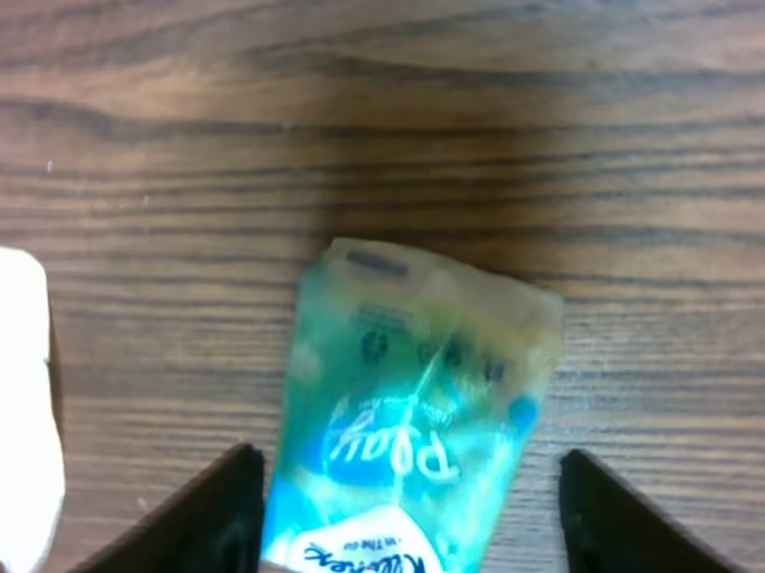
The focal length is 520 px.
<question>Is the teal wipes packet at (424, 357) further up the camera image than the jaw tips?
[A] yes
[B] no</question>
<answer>A</answer>
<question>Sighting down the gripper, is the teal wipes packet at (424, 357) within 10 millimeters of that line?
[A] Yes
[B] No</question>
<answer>B</answer>
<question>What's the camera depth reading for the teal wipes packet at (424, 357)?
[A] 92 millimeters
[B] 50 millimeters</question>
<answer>A</answer>
